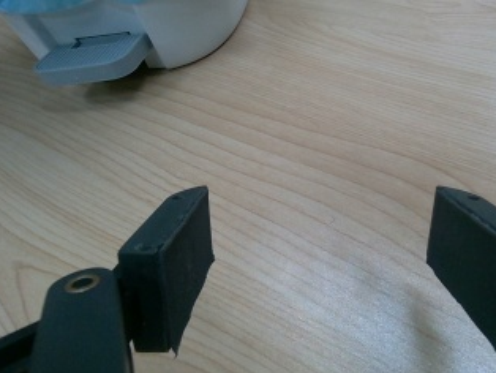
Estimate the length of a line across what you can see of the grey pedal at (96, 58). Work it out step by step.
True span: about 6.9 cm
Endpoints: (36, 66), (148, 52)
Apparent span = sqrt((148 - 36)^2 + (66 - 52)^2) = 113 px
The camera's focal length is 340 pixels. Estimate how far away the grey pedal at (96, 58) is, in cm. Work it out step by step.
Depth = focal length * true span / apparent span = 340 * 6.9 / 113 = 20.8 cm
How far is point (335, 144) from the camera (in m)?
0.175
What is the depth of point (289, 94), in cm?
20.6
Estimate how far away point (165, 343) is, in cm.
7.1
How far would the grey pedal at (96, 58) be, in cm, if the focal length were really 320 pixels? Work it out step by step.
Depth = focal length * true span / apparent span = 320 * 6.9 / 113 = 19.5 cm
